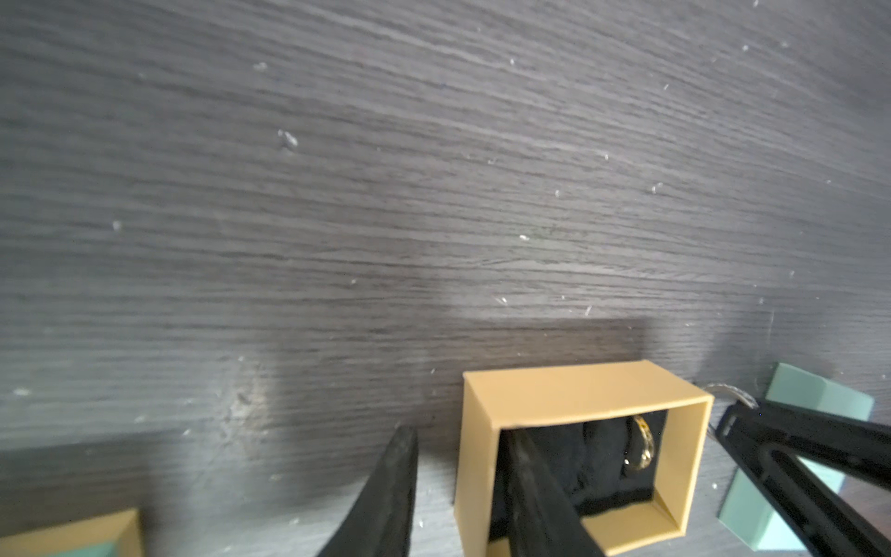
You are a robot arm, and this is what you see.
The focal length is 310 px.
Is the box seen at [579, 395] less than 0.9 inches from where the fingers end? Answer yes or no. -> No
